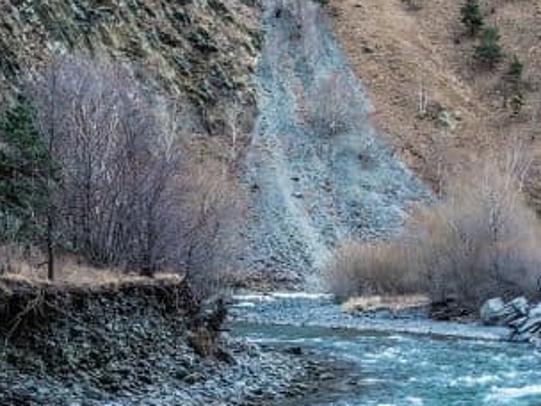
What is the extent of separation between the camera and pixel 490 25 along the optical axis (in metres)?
73.2

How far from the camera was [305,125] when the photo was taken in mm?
64752

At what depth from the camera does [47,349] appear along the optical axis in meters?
16.4

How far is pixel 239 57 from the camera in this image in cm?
6631

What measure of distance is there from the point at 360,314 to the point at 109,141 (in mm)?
21330

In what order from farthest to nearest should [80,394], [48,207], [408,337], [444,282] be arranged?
[444,282], [408,337], [48,207], [80,394]

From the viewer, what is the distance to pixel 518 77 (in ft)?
222

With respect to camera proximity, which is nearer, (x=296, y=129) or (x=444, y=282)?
(x=444, y=282)

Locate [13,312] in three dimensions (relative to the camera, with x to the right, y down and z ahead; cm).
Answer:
(-534, 240, 1637)

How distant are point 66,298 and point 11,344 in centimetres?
182

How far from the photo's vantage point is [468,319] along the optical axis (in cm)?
3664

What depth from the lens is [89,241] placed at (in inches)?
888

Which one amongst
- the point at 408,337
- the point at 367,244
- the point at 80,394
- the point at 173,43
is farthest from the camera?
the point at 173,43

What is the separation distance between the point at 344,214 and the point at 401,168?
24.3ft

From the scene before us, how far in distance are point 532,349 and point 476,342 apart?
2.90 meters

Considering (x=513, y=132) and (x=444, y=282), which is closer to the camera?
(x=444, y=282)

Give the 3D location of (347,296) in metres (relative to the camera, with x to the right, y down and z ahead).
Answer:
(4.93, 5.87, 44.75)

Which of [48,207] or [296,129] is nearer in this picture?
[48,207]

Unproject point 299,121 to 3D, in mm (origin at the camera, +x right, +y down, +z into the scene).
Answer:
(2896, -6901, 64959)

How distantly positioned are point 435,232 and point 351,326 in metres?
8.36

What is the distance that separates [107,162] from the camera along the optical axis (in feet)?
76.2

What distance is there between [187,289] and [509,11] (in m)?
63.6

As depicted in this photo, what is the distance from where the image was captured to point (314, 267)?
2130 inches
